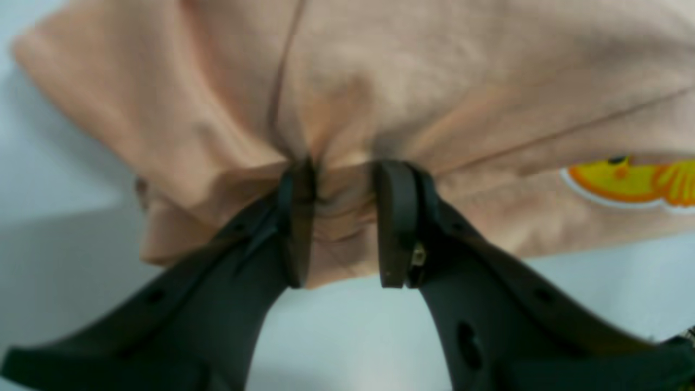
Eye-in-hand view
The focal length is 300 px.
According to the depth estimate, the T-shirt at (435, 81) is 4.1 inches from the camera.
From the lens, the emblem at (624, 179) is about 4.8 inches away.
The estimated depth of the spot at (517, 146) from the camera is 4.5 inches.
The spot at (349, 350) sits 6.3 inches from the camera.
